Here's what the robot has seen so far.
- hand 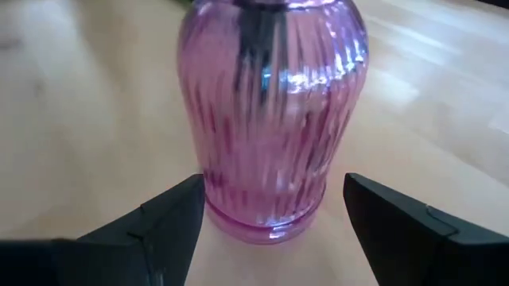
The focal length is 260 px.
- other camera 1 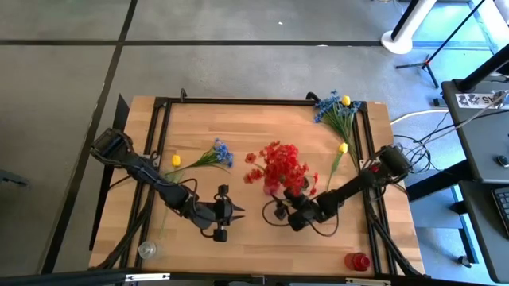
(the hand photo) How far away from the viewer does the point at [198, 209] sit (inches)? Roughly 3.6 inches.
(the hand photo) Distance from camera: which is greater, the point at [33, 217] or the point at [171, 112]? It would be the point at [171, 112].
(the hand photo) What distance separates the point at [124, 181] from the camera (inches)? 6.1 inches, roughly.
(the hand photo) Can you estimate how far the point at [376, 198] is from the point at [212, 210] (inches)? 3.0 inches
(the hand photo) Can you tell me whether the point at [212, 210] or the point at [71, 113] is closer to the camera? The point at [212, 210] is nearer.
